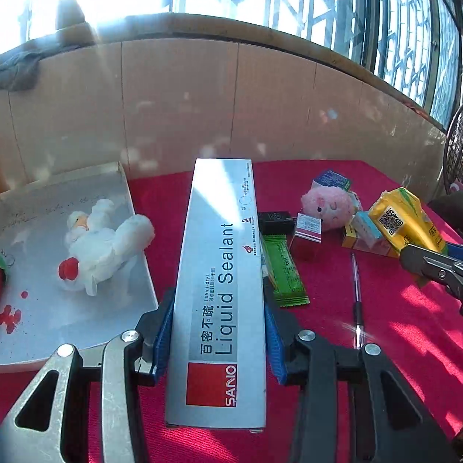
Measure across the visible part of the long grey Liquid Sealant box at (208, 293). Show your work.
Physical size ≈ 4.1 cm
Edges: (175, 293), (263, 294)
Size in the image = sqrt((263 - 175)^2 + (294 - 293)^2) = 88 px
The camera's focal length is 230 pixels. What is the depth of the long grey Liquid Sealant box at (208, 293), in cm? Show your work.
Depth = focal length * physical size / size in the image = 230 * 4.1 / 88 = 10.7 cm
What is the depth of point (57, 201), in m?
0.31
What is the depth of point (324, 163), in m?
0.50
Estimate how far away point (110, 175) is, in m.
0.34
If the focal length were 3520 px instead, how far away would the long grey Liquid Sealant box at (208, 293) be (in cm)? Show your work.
Depth = focal length * physical size / size in the image = 3520 * 4.1 / 88 = 164.0 cm
